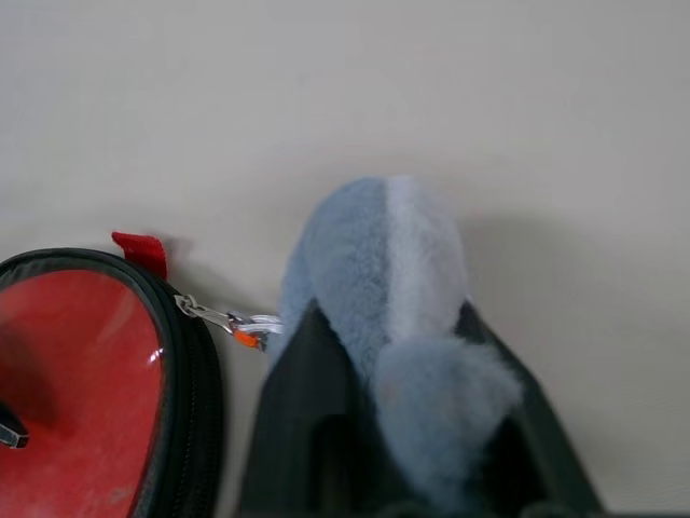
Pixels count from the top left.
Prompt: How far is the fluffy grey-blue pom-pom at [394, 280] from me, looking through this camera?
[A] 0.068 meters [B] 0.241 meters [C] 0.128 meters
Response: A

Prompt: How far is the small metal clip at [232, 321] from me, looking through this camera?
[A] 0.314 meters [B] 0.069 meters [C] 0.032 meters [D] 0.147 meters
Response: D

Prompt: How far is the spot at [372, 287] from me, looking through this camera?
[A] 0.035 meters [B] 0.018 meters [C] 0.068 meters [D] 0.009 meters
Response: C

